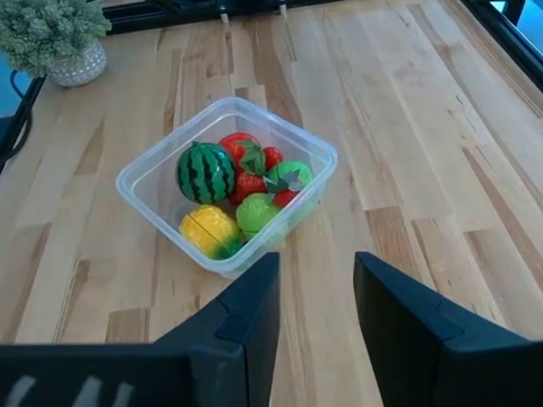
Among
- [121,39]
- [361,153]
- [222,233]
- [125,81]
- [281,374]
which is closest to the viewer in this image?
[281,374]

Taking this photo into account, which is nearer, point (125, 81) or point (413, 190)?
point (413, 190)

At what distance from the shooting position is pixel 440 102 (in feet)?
1.622

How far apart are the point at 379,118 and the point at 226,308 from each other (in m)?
0.464

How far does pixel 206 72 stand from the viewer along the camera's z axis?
60.8cm

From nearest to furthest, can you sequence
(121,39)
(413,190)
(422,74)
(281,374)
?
(281,374), (413,190), (422,74), (121,39)

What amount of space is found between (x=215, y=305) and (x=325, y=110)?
1.550 ft

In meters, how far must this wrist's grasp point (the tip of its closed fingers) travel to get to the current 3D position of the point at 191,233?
0.273

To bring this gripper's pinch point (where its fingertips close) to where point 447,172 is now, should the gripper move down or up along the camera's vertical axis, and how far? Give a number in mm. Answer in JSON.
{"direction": "up", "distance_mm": 54}

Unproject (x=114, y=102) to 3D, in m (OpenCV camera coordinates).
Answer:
(-0.241, -0.157, 0.587)

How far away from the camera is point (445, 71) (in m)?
0.534

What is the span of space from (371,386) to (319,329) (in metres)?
0.062

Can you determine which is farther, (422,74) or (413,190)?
(422,74)

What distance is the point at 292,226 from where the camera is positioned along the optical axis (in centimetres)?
38.6

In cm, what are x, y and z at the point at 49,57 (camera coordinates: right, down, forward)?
(-32.0, -21.1, 54.9)

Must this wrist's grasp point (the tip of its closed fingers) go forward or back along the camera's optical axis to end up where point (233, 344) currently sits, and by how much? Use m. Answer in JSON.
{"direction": "back", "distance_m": 0.049}

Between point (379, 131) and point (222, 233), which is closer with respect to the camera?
point (222, 233)

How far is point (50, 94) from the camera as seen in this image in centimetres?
62.1

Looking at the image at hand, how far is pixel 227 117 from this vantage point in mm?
448

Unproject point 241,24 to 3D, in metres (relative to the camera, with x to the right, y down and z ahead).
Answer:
(-0.055, -0.332, 0.693)

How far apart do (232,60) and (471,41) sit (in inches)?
15.17

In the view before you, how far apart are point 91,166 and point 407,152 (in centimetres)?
40.6

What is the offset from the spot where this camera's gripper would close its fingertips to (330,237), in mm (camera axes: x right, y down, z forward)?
(46, 17, 277)

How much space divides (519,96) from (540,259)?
25.5 centimetres

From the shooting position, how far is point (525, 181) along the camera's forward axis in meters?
0.399

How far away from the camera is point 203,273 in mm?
380

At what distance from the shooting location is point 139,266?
1.294 feet
